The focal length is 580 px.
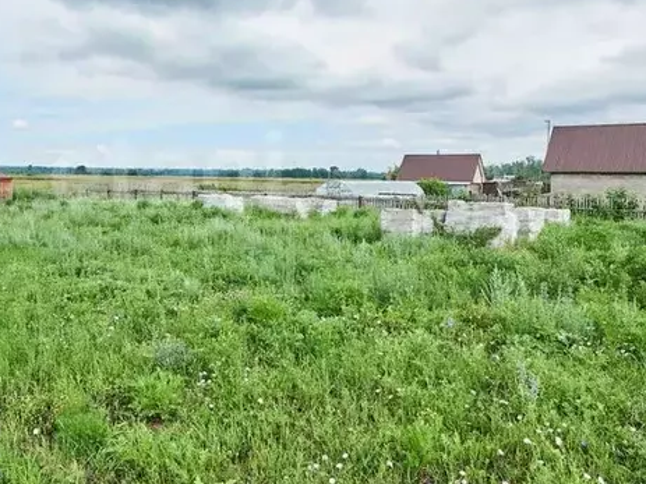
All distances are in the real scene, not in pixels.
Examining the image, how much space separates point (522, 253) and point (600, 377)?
4891 mm

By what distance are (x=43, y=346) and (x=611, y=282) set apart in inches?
267

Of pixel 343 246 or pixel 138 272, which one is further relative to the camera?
pixel 343 246

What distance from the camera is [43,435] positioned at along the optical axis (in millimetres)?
3526

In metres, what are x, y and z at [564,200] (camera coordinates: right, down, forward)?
(10.69, -2.19, 31.34)

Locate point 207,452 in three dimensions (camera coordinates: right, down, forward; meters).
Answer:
(-0.69, 1.20, 3.41)

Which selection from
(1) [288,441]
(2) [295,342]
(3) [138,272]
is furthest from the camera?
(3) [138,272]

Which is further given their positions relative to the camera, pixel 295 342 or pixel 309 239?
pixel 309 239

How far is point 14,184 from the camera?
1266 inches

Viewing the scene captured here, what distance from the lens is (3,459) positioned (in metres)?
3.05

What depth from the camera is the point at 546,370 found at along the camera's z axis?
5.02 metres

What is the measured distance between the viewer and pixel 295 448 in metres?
3.65

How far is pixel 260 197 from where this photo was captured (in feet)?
66.4

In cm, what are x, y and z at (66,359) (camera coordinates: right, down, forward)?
(-210, 98, 451)

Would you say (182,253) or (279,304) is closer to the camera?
(279,304)

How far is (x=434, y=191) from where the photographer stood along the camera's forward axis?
4239 centimetres

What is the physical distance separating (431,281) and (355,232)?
14.5ft

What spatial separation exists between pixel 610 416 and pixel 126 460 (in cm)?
310

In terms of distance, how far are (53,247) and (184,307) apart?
4.46 m

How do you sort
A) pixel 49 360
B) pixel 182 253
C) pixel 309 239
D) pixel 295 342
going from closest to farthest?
pixel 49 360 < pixel 295 342 < pixel 182 253 < pixel 309 239

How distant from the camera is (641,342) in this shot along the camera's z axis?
596cm

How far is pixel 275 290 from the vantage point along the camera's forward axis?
7.14 metres

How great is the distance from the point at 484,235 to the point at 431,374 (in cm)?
694
